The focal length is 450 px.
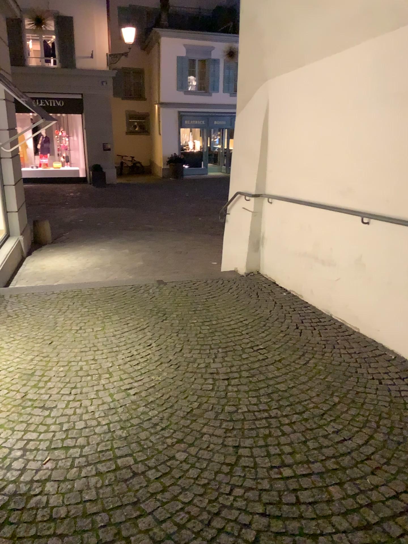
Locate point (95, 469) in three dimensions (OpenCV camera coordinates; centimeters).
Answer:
(-44, 84, 185)

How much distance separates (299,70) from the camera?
3809 millimetres

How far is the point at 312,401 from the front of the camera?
7.78 feet

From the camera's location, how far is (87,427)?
2.14 m

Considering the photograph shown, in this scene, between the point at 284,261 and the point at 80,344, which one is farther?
the point at 284,261

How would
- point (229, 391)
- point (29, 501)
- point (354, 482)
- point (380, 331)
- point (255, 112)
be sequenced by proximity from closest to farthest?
point (29, 501) → point (354, 482) → point (229, 391) → point (380, 331) → point (255, 112)

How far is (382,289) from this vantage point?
9.77 ft

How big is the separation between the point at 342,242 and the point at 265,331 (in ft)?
2.91

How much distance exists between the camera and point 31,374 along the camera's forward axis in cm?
265

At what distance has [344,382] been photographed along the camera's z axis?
2.55 metres

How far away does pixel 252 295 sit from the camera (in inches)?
163

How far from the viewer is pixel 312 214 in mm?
3762

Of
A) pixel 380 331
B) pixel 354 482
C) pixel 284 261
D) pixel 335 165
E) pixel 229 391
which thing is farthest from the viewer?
pixel 284 261

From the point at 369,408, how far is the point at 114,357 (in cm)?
156

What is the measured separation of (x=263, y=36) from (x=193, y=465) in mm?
4077

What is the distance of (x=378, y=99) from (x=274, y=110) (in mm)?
1633

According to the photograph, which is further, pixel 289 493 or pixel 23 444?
pixel 23 444

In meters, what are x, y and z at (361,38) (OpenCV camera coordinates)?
(1.05, -1.52, 3.00)

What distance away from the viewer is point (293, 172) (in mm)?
4035

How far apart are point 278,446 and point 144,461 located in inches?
23.4

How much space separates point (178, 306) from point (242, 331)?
77 centimetres

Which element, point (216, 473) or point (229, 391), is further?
point (229, 391)

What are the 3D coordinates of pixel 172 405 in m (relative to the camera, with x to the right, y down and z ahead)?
(-0.16, 0.73, 2.35)
